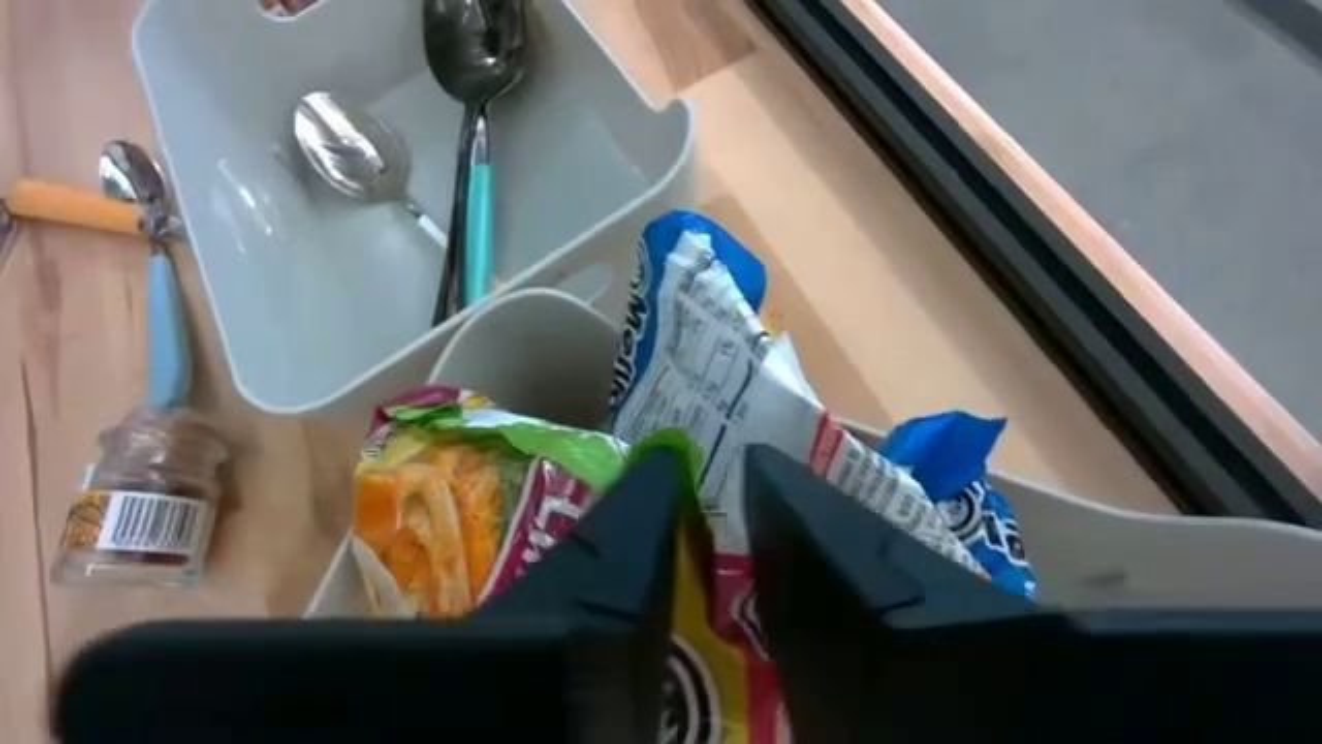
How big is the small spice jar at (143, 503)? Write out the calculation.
Physical span ≈ 5.8 cm
Opposite edges: (124, 581), (166, 411)
Apparent span = √((166 - 124)² + (581 - 411)²) = 175 px
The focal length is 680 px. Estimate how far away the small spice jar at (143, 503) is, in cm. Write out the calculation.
Depth = focal length · physical span / apparent span = 680 · 5.8 / 175 = 22.5 cm
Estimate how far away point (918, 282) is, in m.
0.23
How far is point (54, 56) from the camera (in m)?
0.38
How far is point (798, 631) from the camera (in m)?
0.08
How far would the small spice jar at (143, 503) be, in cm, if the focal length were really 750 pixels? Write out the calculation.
Depth = focal length · physical span / apparent span = 750 · 5.8 / 175 = 24.9 cm
